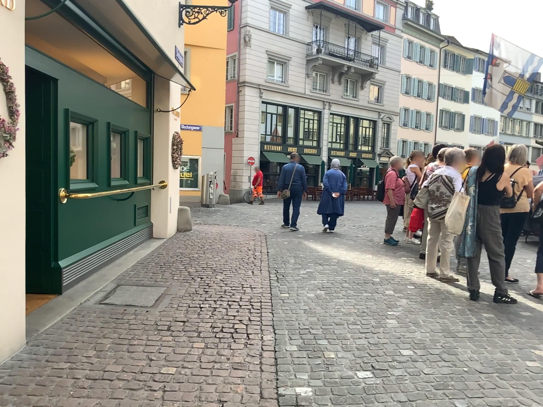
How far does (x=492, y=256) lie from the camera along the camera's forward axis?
4.61m

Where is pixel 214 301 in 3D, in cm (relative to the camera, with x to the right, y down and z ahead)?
(-52, 96, 447)

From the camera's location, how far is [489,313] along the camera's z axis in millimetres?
4145

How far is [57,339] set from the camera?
3.32 metres

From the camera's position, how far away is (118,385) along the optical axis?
2.67 m

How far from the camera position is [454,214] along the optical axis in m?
4.86

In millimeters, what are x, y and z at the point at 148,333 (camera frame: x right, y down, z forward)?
(-931, 1014, 3547)

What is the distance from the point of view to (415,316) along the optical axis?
4055mm

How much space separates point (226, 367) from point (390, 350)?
3.93ft

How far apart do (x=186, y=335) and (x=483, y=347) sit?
2246 mm

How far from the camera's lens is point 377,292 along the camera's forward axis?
189 inches

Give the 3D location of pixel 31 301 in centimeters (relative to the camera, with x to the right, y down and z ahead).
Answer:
(-213, 88, 409)

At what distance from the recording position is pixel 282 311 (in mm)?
4254

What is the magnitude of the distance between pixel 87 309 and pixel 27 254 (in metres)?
0.79

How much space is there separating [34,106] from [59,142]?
1.29 feet

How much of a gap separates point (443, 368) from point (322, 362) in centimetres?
79

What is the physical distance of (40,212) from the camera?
4223mm

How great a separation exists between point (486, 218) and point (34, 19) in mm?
4282
